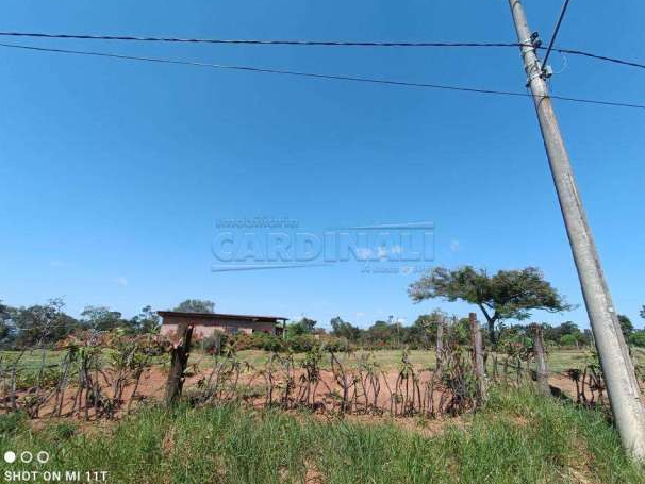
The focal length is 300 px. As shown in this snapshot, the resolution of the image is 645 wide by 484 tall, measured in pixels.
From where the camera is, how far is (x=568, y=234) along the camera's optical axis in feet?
11.6

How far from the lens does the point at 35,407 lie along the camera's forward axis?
402cm

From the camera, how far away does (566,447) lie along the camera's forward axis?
3.05 meters

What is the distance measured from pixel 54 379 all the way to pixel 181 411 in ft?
10.3

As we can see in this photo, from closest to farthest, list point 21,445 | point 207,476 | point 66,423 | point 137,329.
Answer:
1. point 207,476
2. point 21,445
3. point 66,423
4. point 137,329

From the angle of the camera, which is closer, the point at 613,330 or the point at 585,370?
the point at 613,330

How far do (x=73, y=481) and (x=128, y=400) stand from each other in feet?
8.80

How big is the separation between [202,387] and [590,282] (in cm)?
522

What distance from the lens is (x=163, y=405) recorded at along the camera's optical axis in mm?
3893

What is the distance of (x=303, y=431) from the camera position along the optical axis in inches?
130

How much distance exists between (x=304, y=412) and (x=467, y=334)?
360 centimetres

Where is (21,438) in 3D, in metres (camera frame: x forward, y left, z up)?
(3.19, 3.25, -2.14)

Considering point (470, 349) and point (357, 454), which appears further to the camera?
point (470, 349)

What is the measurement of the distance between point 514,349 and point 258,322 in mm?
25885

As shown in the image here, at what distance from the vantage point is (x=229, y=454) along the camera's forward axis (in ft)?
9.13

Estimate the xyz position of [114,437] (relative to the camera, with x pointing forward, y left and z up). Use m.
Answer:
(3.10, 2.19, -2.07)

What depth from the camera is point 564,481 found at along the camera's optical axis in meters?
2.58

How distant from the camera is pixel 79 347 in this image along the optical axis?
4418mm

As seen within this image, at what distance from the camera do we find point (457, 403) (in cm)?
465

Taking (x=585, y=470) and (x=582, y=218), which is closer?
(x=585, y=470)

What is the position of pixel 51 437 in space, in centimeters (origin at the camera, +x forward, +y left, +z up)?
(325, 299, -217)

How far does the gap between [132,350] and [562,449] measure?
18.7 feet

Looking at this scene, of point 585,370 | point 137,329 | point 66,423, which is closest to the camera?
point 66,423
